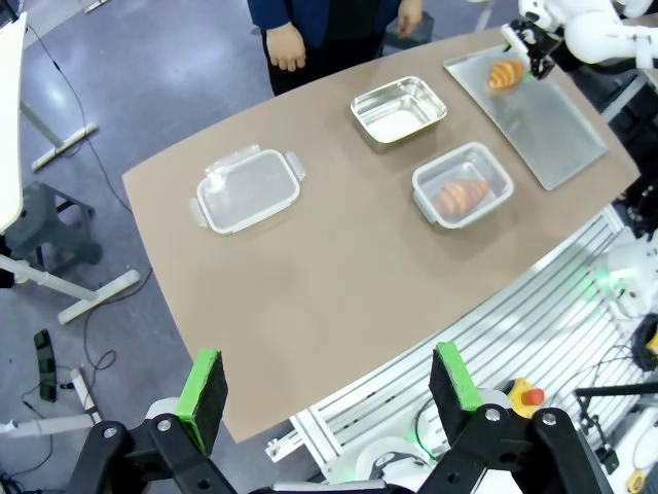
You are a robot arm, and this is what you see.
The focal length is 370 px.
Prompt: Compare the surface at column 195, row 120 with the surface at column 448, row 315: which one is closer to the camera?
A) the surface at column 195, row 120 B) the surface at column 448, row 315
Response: B) the surface at column 448, row 315

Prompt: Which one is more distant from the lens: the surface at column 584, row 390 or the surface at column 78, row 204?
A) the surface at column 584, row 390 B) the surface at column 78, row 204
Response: B) the surface at column 78, row 204

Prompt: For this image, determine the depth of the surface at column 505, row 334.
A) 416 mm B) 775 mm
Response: B) 775 mm

